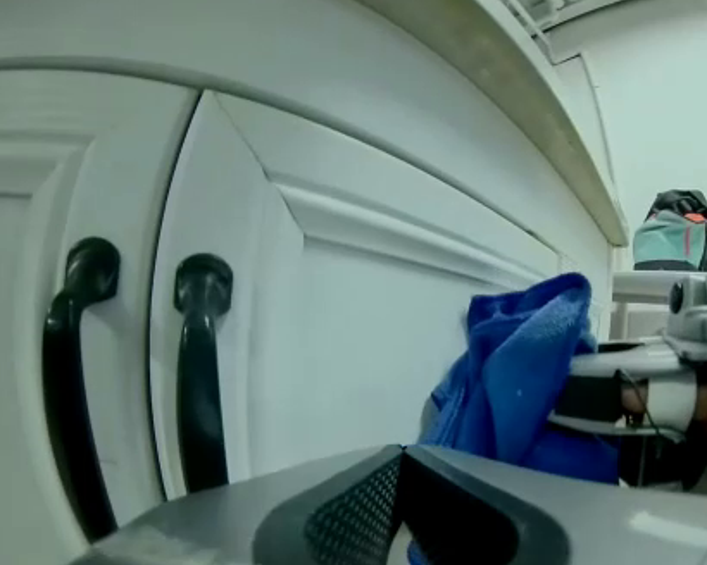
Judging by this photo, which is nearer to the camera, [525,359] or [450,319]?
[525,359]

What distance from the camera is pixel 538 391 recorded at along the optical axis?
89 millimetres

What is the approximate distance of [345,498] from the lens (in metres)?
0.060

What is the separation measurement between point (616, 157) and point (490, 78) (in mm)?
1612

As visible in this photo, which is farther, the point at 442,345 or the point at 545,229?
the point at 545,229

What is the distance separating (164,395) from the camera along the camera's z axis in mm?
71

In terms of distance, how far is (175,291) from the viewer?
0.074 meters

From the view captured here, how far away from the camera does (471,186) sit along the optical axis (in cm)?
14.5

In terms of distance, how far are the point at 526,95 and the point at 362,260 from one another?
0.183 m

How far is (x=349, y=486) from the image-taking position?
65 millimetres

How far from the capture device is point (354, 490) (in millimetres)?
64

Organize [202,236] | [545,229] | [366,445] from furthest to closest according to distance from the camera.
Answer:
[545,229], [366,445], [202,236]

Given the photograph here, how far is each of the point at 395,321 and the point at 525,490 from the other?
8.6 cm

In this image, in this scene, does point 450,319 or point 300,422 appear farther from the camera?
point 450,319

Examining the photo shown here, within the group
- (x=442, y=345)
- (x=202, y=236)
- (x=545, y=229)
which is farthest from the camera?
(x=545, y=229)

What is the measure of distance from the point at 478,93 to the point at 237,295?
199mm

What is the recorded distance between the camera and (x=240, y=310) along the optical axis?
0.278 feet

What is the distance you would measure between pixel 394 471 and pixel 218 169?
12.6 centimetres

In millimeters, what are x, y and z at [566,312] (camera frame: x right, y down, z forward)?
(97, 12, 96)

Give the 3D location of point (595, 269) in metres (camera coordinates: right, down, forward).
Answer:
(0.355, -0.030, 0.292)

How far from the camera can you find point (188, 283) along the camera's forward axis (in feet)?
0.243

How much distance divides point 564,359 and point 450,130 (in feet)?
0.451

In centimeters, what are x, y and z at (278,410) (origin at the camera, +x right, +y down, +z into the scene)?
(-2.9, 4.6, 8.9)
